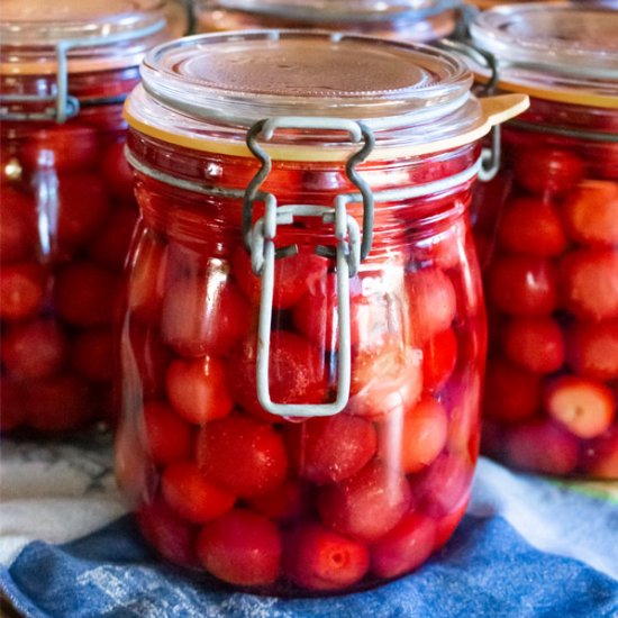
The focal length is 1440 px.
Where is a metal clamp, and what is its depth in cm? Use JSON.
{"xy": [267, 292], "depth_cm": 38.4}
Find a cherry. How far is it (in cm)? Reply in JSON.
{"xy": [282, 373], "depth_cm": 40.6}
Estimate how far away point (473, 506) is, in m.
0.478
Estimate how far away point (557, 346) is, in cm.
47.3
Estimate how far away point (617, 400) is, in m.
0.478
